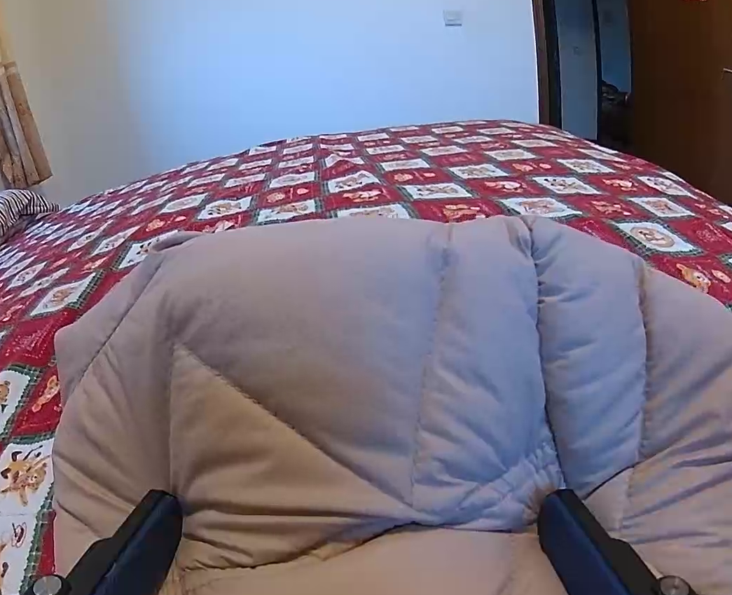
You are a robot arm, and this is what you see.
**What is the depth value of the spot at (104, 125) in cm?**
170.5 cm.

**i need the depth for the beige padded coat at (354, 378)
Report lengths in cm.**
9.5 cm.

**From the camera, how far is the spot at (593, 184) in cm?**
54.8 cm.

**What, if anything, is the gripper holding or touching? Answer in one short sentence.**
Its two fingers are touching a padded beige-grey fabric item.

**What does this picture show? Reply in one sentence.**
A bunched-up, padded beige-grey fabric item lies on a bed with a red and white patterned cover, with two dark gripper fingers in the foreground and a pale wall behind.

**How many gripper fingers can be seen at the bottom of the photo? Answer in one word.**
Two

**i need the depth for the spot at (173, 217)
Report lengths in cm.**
62.3 cm.

